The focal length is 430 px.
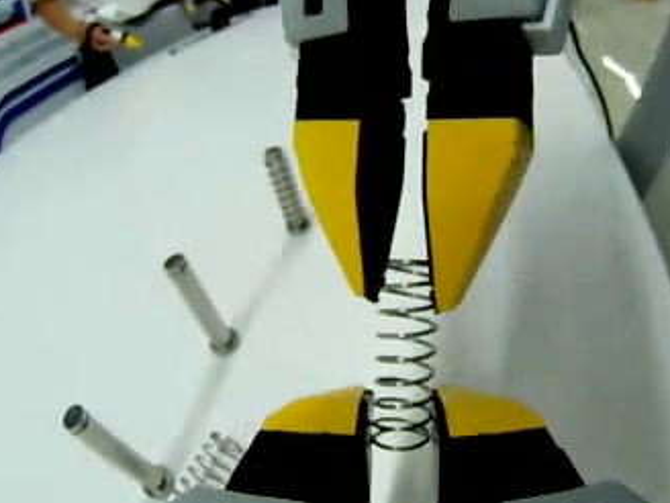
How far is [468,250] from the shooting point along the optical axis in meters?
0.092

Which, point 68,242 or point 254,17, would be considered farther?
point 254,17

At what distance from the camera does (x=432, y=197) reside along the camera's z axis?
91 millimetres

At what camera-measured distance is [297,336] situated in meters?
0.218

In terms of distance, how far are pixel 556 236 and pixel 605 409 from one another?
4.36 inches

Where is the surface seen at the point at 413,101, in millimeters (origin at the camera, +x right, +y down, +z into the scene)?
(78, -151, 412)

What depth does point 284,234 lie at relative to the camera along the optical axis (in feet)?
0.939

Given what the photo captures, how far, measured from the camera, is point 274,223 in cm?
29.9

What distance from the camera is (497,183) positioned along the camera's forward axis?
0.084 meters

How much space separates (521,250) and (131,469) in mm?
218

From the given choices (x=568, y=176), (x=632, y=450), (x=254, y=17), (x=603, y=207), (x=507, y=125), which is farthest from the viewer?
(x=254, y=17)

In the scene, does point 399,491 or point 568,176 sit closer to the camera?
point 399,491

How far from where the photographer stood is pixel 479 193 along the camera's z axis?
0.086 m

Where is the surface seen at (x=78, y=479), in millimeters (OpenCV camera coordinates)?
(-132, 119, 170)

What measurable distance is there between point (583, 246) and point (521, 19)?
0.567 feet

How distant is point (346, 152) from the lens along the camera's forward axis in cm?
10.1

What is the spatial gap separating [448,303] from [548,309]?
0.115 metres

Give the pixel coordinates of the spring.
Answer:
[401, 358]
